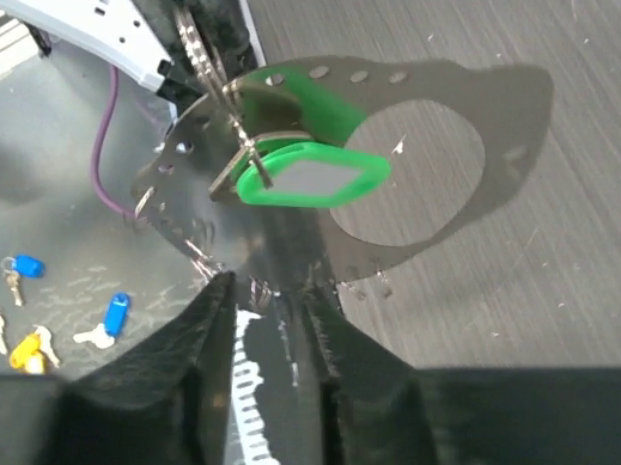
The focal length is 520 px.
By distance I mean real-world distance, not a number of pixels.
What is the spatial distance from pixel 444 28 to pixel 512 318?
29.1cm

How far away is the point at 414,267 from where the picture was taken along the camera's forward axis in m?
0.473

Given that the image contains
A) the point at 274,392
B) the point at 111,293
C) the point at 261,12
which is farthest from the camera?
the point at 261,12

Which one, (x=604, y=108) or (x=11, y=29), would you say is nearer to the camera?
(x=604, y=108)

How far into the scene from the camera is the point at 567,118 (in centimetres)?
46.6

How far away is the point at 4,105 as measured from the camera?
0.700 metres

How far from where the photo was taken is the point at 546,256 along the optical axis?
0.443 meters

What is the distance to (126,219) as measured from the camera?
0.584m

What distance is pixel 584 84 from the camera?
469 mm

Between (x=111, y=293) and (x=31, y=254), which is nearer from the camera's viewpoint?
(x=111, y=293)

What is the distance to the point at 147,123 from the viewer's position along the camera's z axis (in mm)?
612

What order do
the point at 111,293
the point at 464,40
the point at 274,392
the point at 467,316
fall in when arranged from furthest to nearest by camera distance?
the point at 111,293
the point at 464,40
the point at 274,392
the point at 467,316

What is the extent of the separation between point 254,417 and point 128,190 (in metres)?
0.297

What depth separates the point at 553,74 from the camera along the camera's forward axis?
47.9 cm

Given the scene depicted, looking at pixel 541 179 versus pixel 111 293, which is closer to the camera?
pixel 541 179

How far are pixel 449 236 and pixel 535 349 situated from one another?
114 mm

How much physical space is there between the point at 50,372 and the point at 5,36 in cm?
51.6

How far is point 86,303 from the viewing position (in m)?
0.570

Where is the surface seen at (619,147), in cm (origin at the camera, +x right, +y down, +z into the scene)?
(25.7, -7.1, 44.7)

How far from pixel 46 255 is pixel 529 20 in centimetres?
58.5

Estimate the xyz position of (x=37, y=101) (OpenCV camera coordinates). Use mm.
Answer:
(-375, -181, 681)

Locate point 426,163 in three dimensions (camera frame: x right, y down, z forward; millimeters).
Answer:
(108, -65, 494)

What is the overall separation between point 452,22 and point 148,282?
1.360 ft
